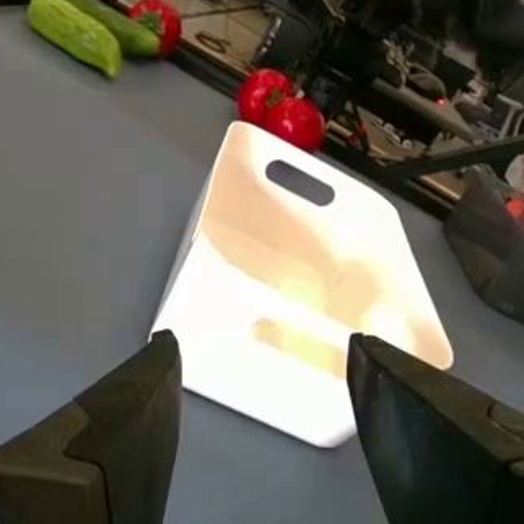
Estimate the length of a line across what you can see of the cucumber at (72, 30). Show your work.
True span ≈ 11.4 cm
Edges: (31, 2), (121, 63)
Span in the image = sqrt((121 - 31)^2 + (63 - 2)^2) = 109 px
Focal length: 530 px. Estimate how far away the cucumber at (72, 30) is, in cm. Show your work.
Distance from the camera = focal length * true span / span in the image = 530 * 11.4 / 109 = 55.4 cm
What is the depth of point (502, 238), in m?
0.550
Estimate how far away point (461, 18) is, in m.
0.503
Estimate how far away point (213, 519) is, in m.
0.216
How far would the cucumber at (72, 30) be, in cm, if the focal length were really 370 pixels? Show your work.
Distance from the camera = focal length * true span / span in the image = 370 * 11.4 / 109 = 38.7 cm
